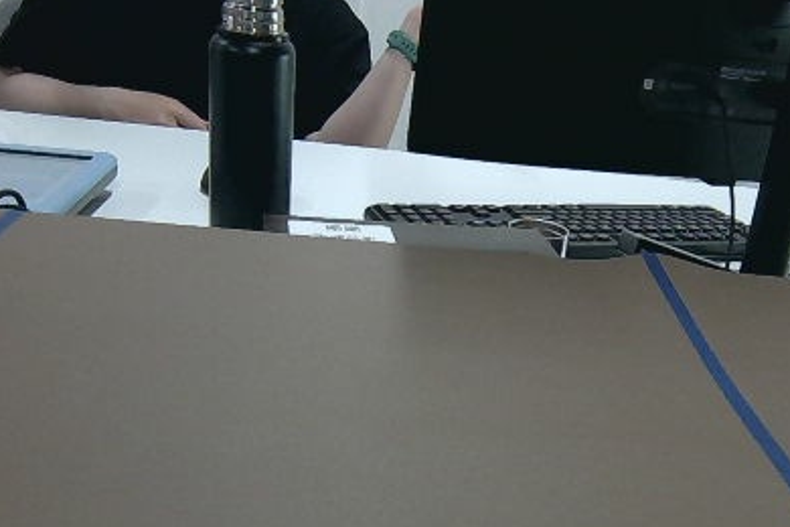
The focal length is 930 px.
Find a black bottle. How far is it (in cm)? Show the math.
Pixel: (250, 57)
Endpoints: (209, 105), (292, 105)
Size in pixels = 292 - 209 = 83 px
Physical size ≈ 6.8 cm
Depth = focal length × physical size / size in pixels = 930 × 6.8 / 83 = 76.2 cm
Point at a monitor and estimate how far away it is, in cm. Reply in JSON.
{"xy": [608, 25], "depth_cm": 68.4}
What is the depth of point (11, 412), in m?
0.367
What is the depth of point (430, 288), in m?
0.542
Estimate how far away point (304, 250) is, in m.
0.572
